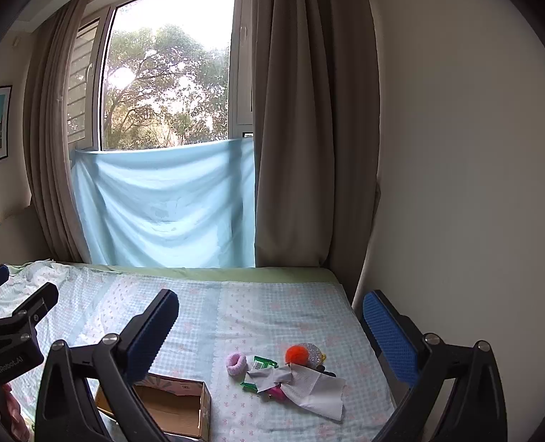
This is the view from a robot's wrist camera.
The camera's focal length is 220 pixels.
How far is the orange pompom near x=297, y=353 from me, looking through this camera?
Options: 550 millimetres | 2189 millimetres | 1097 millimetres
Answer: 550 millimetres
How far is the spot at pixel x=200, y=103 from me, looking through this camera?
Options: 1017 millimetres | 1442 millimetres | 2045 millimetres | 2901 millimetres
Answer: 1017 millimetres
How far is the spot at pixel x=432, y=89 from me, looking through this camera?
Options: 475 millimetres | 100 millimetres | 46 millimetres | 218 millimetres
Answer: 475 millimetres
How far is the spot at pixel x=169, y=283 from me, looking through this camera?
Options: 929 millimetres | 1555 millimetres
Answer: 929 millimetres
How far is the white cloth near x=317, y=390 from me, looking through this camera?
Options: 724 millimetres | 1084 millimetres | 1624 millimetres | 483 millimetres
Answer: 483 millimetres
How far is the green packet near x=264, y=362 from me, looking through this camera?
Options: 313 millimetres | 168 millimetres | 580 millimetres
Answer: 580 millimetres
